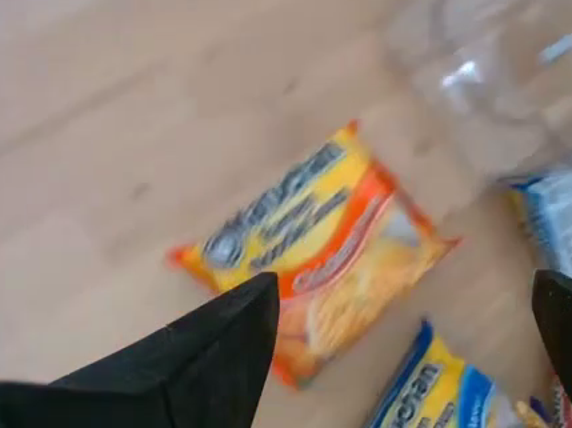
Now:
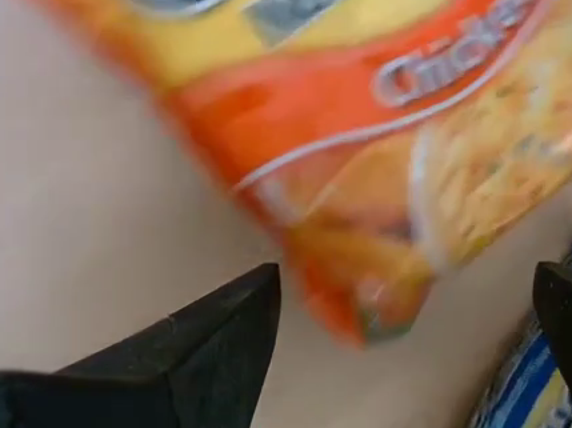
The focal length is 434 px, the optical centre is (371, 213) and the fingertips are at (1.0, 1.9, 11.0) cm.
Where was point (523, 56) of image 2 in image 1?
[354, 266]
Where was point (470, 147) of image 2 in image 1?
[333, 303]
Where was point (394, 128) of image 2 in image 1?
[300, 298]
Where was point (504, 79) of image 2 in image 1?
[346, 276]
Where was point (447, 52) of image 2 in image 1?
[321, 269]
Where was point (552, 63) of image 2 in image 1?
[367, 267]
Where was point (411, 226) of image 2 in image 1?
[307, 337]
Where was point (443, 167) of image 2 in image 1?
[319, 314]
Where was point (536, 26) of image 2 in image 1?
[359, 253]
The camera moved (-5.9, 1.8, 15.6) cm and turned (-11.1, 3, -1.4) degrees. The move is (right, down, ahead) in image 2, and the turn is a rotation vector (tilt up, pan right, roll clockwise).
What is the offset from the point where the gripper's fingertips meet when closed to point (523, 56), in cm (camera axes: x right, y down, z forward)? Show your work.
Match in image 1: (354, 266)
Lens distortion: small
Without the rotation = (354, 266) rotated by (11.1, -3, 1.4) degrees = (331, 181)
Disparity in x = 331 − 523 = -192 px
Pixels from centre = 331 − 371 = -40 px
Depth = (focal length × move right − pixels from centre × move ahead) / disparity = (434 × (-5.9) − (-40) × 15.6) / (-192) = (-2560.6 − (-624)) / (-192) = -1936.6 / (-192) = 10.1 cm
Right of the camera = (x − centre x) × depth / focal length = (523 − 371) × 10.1 / 434 = 3.5 cm
Down from the camera = (y − centre y) × depth / focal length = (56 − 213) × 10.1 / 434 = -3.7 cm
From the fingertips = (right, down, depth) − fingertips = (3.5, -3.7, 10.1) − (1.0, 1.9, 11.0) = (2.5, -5.6, -0.9) cm
Would the fingertips close on that exact spot? no
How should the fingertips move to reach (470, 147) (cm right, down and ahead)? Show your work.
Match in image 1: (333, 303)
Lens distortion: small
Without the rotation = (333, 303) rotated by (11.1, -3, 1.4) degrees = (310, 217)
Disparity in x = 310 − 470 = -160 px
Pixels from centre = 310 − 371 = -61 px
Depth = (focal length × move right − pixels from centre × move ahead) / disparity = (434 × (-5.9) − (-61) × 15.6) / (-160) = (-2560.6 − (-951.6)) / (-160) = -1609 / (-160) = 10.1 cm
Right of the camera = (x − centre x) × depth / focal length = (470 − 371) × 10.1 / 434 = 2.3 cm
Down from the camera = (y − centre y) × depth / focal length = (147 − 213) × 10.1 / 434 = -1.5 cm
From the fingertips = (right, down, depth) − fingertips = (2.3, -1.5, 10.1) − (1.0, 1.9, 11.0) = (1.3, -3.4, -0.9) cm
Would the fingertips close on that exact spot? no
